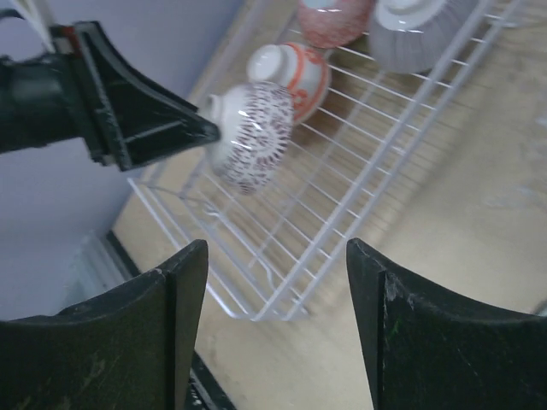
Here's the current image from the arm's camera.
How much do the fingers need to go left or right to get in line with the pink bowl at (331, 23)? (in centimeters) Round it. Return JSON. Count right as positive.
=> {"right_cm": 6}
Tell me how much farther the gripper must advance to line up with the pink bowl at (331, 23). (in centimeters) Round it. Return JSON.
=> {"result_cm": 33}
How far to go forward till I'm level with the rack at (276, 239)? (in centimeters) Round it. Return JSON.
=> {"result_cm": 17}
